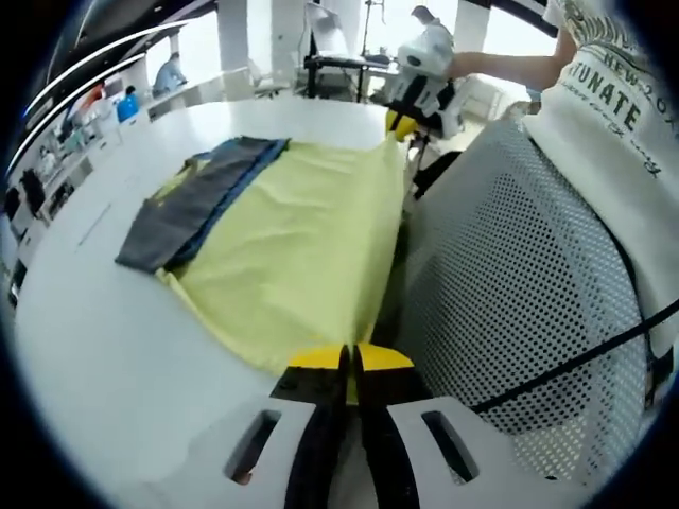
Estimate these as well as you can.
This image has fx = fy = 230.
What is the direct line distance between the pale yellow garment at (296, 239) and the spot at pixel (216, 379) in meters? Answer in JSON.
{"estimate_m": 0.168}
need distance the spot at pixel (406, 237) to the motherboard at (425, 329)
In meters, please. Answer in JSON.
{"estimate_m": null}
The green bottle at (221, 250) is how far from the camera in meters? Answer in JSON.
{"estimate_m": null}
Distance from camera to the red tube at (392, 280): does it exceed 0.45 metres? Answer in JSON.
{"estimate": null}
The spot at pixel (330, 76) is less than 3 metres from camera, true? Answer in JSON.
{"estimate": true}
